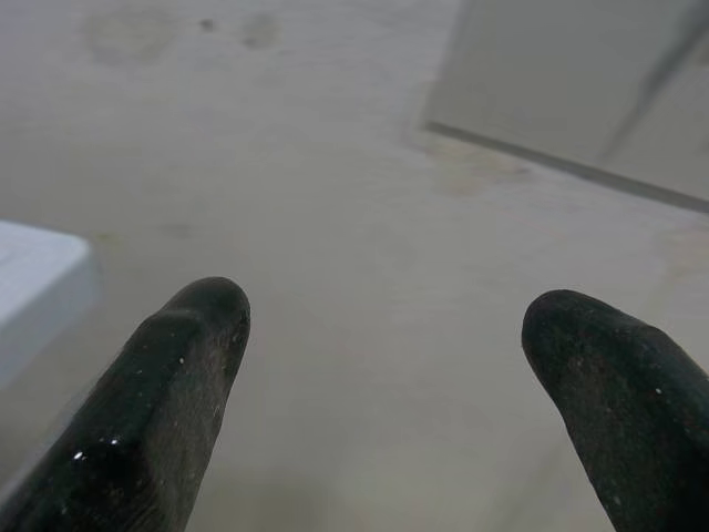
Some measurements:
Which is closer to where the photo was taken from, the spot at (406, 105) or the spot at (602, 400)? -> Pretty sure it's the spot at (602, 400).
